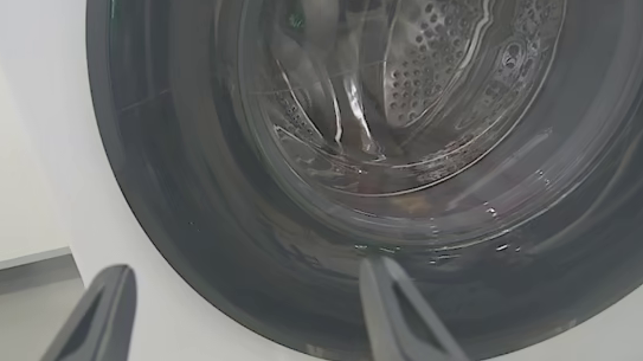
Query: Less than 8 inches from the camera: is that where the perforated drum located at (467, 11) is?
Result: no
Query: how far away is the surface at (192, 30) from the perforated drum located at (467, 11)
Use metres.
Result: 0.220 metres
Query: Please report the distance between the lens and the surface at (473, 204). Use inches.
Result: 20.7 inches
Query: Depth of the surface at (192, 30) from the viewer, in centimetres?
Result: 37.1 centimetres
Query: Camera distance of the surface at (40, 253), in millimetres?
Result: 1068 millimetres
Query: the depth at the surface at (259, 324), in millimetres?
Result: 448 millimetres
